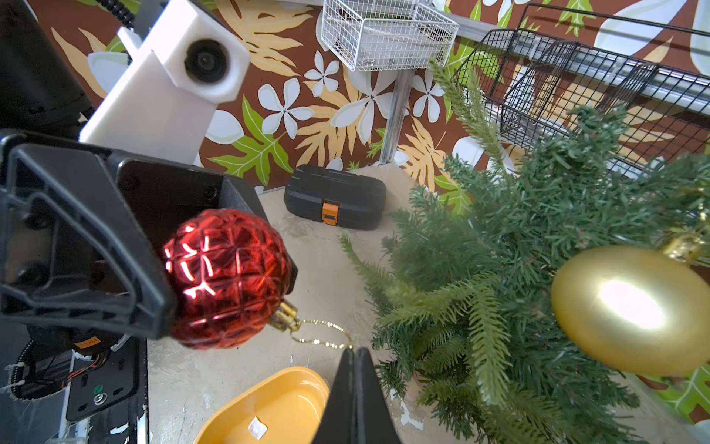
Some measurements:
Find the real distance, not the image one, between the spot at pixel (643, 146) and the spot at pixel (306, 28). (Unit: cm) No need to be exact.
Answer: It's about 64 cm.
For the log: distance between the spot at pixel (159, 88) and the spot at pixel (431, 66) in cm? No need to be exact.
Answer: I'd say 19 cm.
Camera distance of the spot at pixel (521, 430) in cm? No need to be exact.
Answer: Approximately 16 cm.
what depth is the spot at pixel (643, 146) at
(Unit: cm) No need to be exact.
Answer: The spot at pixel (643, 146) sits about 39 cm away.
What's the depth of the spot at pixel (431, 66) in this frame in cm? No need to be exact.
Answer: 20 cm or so.
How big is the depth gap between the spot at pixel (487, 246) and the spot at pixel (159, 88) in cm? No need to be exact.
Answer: 10 cm more distance.
